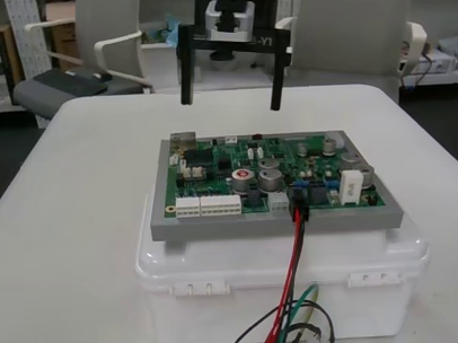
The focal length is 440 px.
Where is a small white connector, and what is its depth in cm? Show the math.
Pixel: (219, 205)
Opposite edges: (200, 205), (240, 205)
Span in the image = 240 − 200 = 40 px
Physical span ≈ 3.2 cm
Depth = focal length × physical span ÷ span in the image = 440 × 3.2 ÷ 40 = 35.2 cm
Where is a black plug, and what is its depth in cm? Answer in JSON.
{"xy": [297, 198], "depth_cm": 33.7}
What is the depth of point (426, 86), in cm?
290.5
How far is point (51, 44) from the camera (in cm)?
234.3
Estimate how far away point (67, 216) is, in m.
0.64
